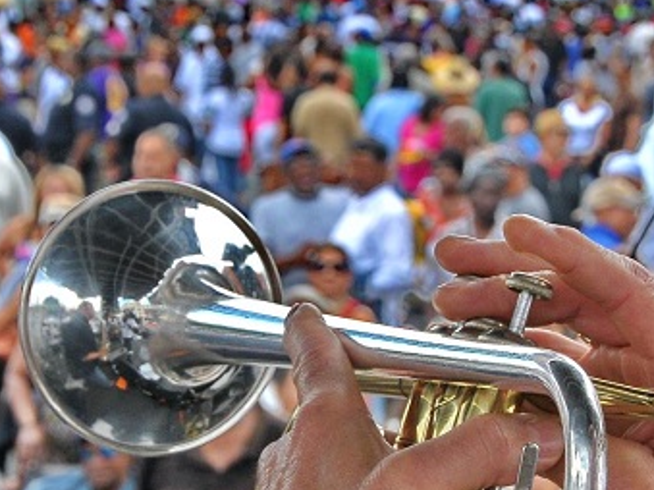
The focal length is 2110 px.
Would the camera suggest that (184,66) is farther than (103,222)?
Yes

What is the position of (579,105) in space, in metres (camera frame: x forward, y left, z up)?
(14.28, -1.70, 0.94)

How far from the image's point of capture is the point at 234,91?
56.2 ft

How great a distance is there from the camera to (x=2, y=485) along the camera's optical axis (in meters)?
7.98

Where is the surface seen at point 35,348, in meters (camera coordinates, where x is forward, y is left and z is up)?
(2.47, 0.34, -0.12)

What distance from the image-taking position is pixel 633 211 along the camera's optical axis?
29.3ft

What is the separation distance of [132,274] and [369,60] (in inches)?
652

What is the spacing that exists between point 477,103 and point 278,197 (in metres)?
5.60

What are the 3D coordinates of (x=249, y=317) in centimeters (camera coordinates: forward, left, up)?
(216, 8, -7)

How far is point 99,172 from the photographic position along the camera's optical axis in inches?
553

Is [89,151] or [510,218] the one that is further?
[89,151]

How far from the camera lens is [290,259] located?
9.33m

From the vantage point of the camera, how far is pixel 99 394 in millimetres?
2415

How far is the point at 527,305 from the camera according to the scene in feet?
5.90

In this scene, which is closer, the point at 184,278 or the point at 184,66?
the point at 184,278

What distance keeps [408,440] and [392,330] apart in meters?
0.09

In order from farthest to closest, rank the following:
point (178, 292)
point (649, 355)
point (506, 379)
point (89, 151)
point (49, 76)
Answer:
point (49, 76) > point (89, 151) > point (178, 292) > point (649, 355) > point (506, 379)

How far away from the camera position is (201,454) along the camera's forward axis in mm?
6345

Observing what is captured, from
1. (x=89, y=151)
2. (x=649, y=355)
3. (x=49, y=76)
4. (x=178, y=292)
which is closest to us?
(x=649, y=355)

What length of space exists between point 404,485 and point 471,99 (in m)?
14.6

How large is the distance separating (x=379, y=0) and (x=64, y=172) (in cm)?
3194

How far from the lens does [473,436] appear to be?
150 centimetres

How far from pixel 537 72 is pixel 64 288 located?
62.9ft
